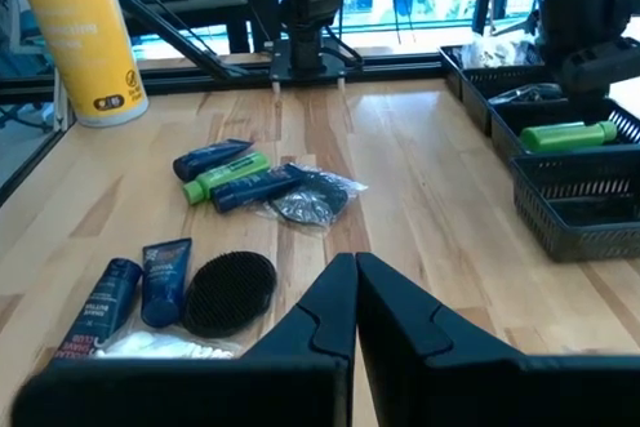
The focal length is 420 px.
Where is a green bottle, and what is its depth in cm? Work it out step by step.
Pixel: (253, 163)
Edges: (185, 195), (265, 156)
Apparent size = √((265 − 185)² + (195 − 156)²) = 89 px
True size ≈ 10.0 cm
Distance = focal length × true size / apparent size = 420 × 10.0 / 89 = 47.2 cm
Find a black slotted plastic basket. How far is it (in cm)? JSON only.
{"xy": [612, 203], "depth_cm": 43.2}
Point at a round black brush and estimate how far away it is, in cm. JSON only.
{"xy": [230, 290], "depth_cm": 35.3}
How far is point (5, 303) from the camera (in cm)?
35.4
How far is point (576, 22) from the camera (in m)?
0.367
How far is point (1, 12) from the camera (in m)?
2.183
